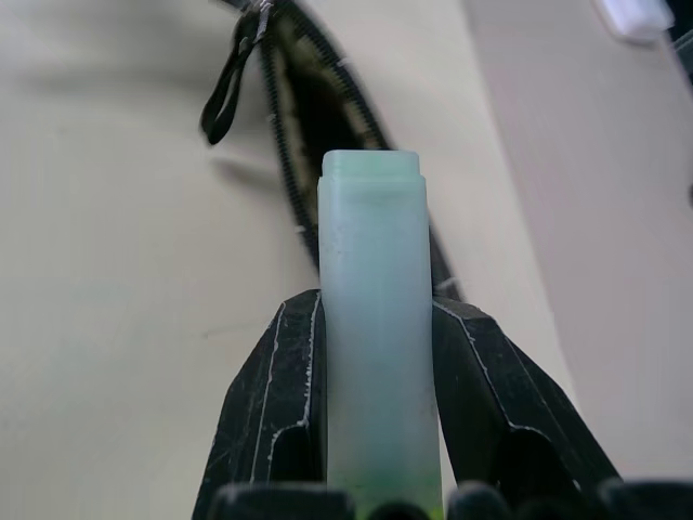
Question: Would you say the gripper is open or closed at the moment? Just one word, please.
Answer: Closed

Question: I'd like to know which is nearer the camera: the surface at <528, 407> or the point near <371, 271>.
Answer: surface at <528, 407>

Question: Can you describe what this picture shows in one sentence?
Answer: A black gripper holds a pale green, translucent stick-shaped object above a light surface, with an open dark zippered pouch lying behind it.

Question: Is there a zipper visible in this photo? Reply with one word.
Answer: Yes

